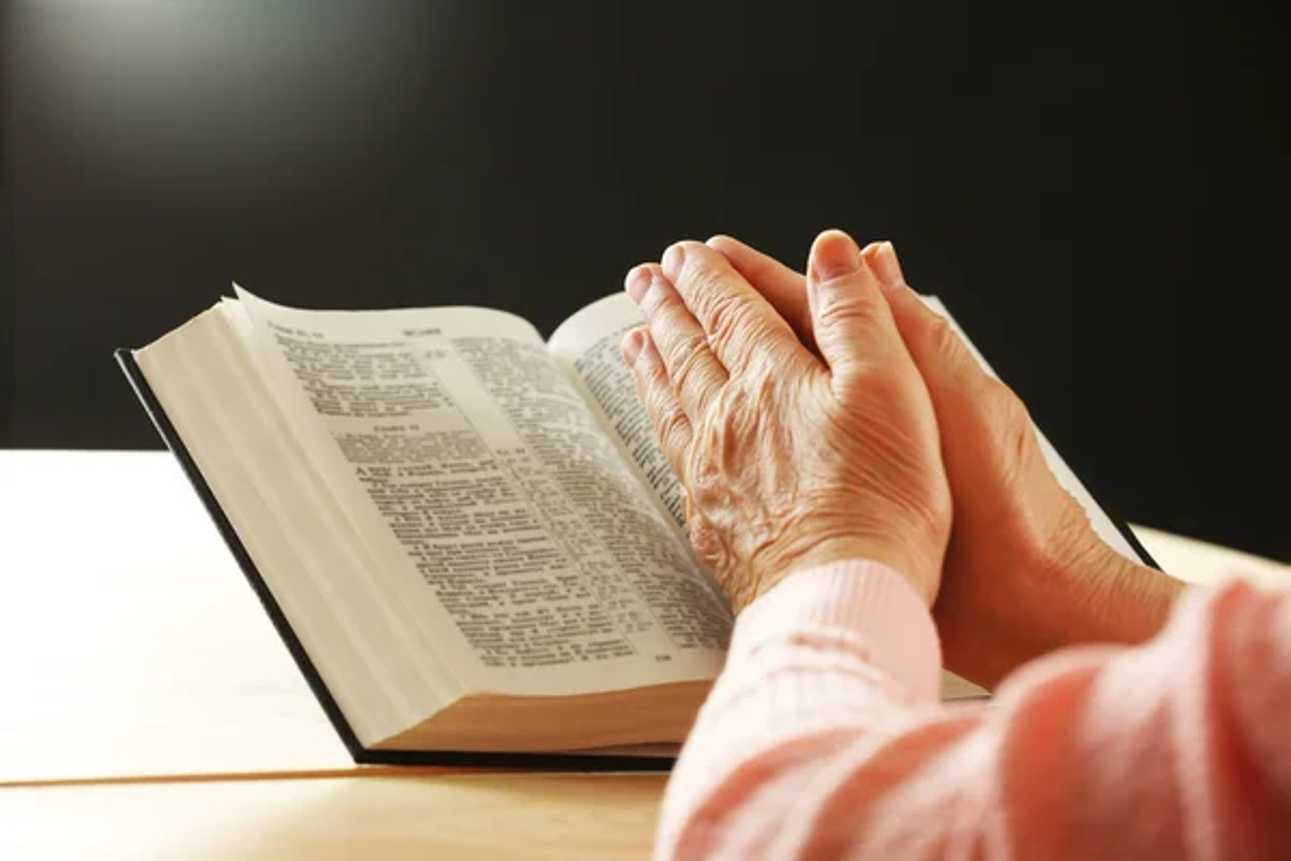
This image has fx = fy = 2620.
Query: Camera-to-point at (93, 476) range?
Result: 103.5 centimeters
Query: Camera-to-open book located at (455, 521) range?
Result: 84.9 centimeters
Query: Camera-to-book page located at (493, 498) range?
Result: 86.9 centimeters
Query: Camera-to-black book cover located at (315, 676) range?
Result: 77.9 centimeters
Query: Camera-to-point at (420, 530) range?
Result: 83.7 centimeters
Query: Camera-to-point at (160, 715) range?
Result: 80.4 centimeters
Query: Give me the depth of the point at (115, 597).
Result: 90.1 centimeters
